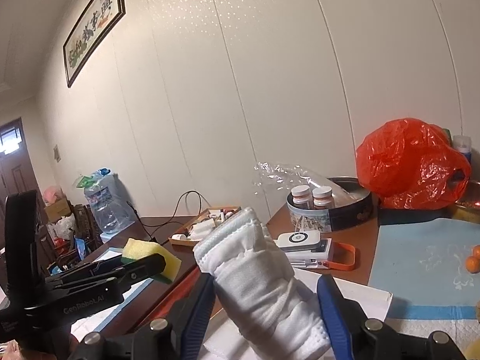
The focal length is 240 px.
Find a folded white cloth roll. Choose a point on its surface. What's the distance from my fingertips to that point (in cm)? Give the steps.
Where the fingertips would meet: pixel (267, 281), depth ≈ 12.9 cm
Folded white cloth roll: pixel (264, 295), depth ≈ 11.2 cm
Forward = object depth - fingertip depth = 11.2 - 12.9 = -1.7 cm
Right of the fingertips ≈ -0.2 cm
Down from the fingertips ≈ 0.3 cm
Total distance = √(forward² + right² + down²) = √((-1.7)² + (-0.2)² + 0.3²) = 1.7 cm
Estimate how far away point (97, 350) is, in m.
0.056
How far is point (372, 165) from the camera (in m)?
0.531
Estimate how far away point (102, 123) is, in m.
1.313
